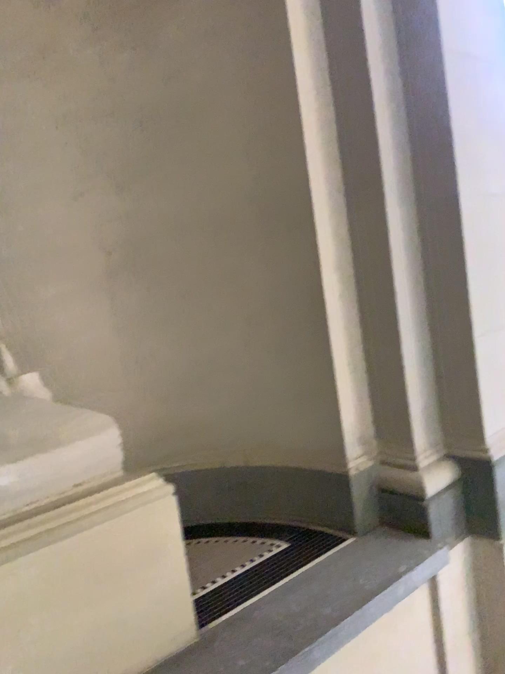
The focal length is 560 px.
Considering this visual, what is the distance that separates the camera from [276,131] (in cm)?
210

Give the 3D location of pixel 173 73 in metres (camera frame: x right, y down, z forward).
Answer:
(-0.32, -1.05, 2.27)

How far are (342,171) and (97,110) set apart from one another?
104cm

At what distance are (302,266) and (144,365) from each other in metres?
0.82

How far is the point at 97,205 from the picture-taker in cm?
234

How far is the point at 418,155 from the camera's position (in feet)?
6.84

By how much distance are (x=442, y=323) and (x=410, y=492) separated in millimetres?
636

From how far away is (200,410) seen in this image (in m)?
2.43

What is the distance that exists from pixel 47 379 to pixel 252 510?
1015 mm

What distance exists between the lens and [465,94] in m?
2.09

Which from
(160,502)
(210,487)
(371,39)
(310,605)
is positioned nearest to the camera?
(160,502)

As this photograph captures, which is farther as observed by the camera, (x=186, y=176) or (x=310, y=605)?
(x=186, y=176)

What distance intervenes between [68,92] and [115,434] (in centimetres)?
149

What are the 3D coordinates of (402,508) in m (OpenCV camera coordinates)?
(0.56, 0.65, 2.11)

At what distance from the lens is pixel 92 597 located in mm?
1431

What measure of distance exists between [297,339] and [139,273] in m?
0.73

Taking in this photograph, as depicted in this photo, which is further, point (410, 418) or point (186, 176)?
point (186, 176)

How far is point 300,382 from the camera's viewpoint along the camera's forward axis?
2221 mm

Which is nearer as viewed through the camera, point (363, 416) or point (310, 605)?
point (310, 605)

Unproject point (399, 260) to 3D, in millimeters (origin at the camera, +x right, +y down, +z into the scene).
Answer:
(541, -275, 2080)

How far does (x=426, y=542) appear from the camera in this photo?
6.68 ft

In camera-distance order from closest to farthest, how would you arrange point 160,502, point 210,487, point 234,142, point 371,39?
point 160,502 < point 371,39 < point 234,142 < point 210,487

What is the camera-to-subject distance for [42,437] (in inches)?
59.8
